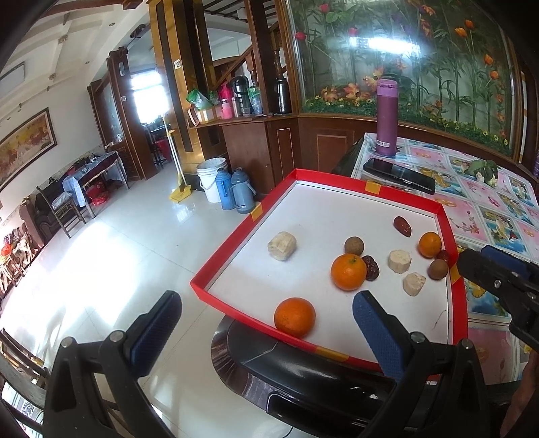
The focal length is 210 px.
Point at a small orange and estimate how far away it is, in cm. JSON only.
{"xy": [349, 270], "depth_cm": 17.1}
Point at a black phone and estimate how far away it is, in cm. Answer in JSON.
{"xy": [388, 170], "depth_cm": 37.6}
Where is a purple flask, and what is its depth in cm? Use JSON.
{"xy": [386, 87], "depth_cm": 36.8}
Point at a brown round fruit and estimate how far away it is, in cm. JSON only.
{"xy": [354, 245], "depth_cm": 20.5}
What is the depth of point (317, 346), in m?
0.125
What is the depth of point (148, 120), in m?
2.912
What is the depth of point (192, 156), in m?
1.999
